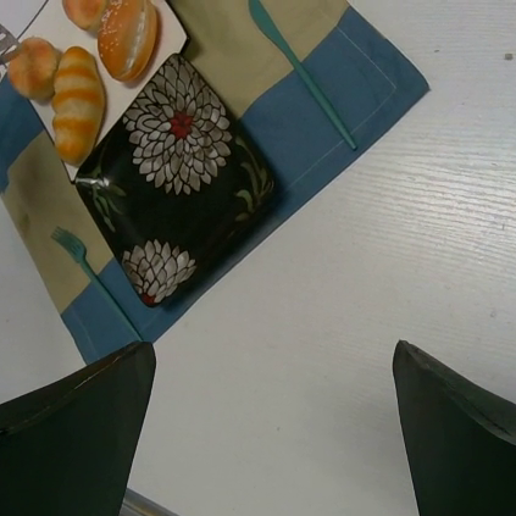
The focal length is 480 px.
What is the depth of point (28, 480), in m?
0.076
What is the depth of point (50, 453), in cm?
8.3
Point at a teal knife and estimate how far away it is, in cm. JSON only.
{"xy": [326, 104], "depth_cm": 42.0}
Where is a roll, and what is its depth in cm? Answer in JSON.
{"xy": [128, 27], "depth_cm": 46.6}
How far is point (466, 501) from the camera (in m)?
0.093
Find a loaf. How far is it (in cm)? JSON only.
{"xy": [79, 94], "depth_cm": 50.8}
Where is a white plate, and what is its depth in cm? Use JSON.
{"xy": [50, 25], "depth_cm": 56.4}
